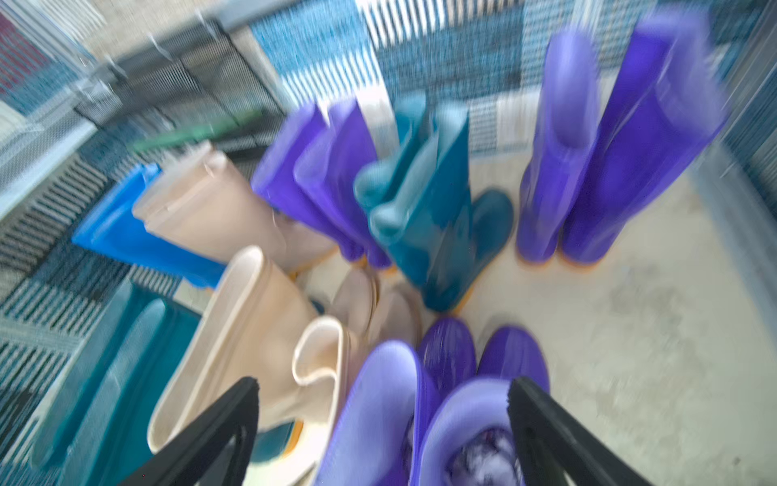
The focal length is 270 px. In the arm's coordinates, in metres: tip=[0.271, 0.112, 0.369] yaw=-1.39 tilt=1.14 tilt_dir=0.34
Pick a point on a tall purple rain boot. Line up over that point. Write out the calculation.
Tall purple rain boot: at (567, 115)
Going straight down, the gripper lands at: (437, 425)
Error right in the picture ~ 0.148 m
Error up in the picture ~ 0.220 m
Picture right, in the arm's axes = (cos(yaw), sin(yaw)) = (cos(-1.39), sin(-1.39)) = (0.180, -0.984)
Picture up, in the arm's axes = (-sin(yaw), cos(yaw)) = (0.984, 0.180)
Move = error right * picture right + error up * picture up = 0.148 * (0.180, -0.984) + 0.220 * (0.984, 0.180) = (0.243, -0.106) m
Target = tip + move = (0.271, 0.112) + (0.243, -0.106) = (0.514, 0.006) m
Distance to move = sqrt(0.243**2 + (-0.106)**2) = 0.265 m
Lined up before moving (within 0.02 m)? 0.265 >= 0.02, so no
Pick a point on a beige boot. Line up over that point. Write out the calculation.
Beige boot: at (200, 208)
Going straight down, the gripper lands at: (437, 425)
Error right in the picture ~ -0.333 m
Error up in the picture ~ 0.270 m
Picture right, in the arm's axes = (cos(yaw), sin(yaw)) = (cos(-1.39), sin(-1.39)) = (0.180, -0.984)
Picture up, in the arm's axes = (-sin(yaw), cos(yaw)) = (0.984, 0.180)
Move = error right * picture right + error up * picture up = -0.333 * (0.180, -0.984) + 0.270 * (0.984, 0.180) = (0.206, 0.376) m
Target = tip + move = (0.271, 0.112) + (0.206, 0.376) = (0.477, 0.488) m
Distance to move = sqrt(0.206**2 + 0.376**2) = 0.429 m
Lined up before moving (within 0.02 m)? 0.429 >= 0.02, so no
